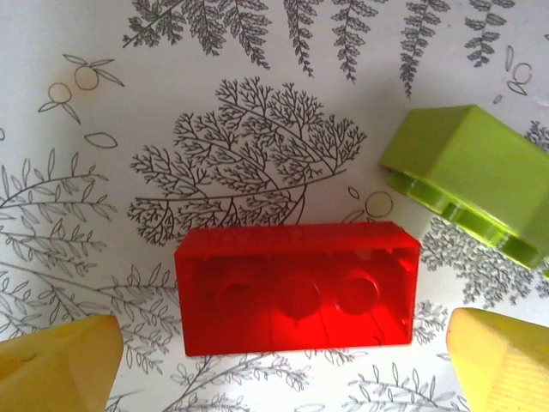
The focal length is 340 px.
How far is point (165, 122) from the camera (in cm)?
9.8
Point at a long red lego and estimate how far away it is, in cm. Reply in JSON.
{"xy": [304, 287], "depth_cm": 9.1}
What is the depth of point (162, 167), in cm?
10.1
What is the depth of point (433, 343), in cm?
12.1
